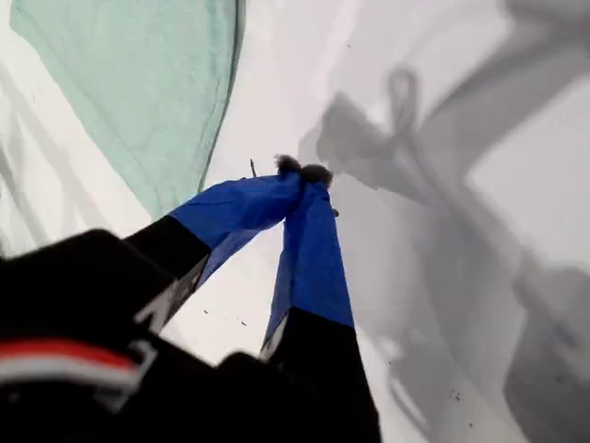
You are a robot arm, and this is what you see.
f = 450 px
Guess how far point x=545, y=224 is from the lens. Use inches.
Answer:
Approximately 5.4 inches.
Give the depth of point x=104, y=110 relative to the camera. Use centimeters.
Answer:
Approximately 30.2 centimeters.
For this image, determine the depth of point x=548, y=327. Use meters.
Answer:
Approximately 0.144 meters.
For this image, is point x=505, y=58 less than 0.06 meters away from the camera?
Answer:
No.
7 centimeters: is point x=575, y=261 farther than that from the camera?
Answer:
Yes.
